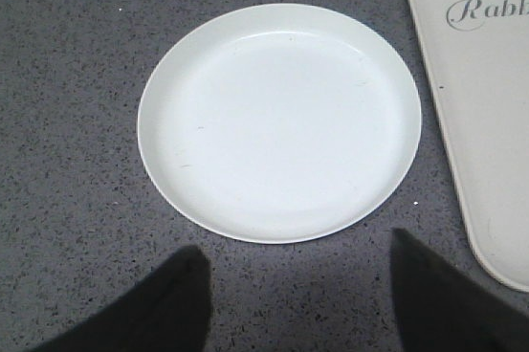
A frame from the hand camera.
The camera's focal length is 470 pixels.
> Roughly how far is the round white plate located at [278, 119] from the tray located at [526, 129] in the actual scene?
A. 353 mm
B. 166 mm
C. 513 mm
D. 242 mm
B
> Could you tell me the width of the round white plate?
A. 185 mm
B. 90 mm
A
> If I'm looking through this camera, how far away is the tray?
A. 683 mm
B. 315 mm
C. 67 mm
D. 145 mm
B
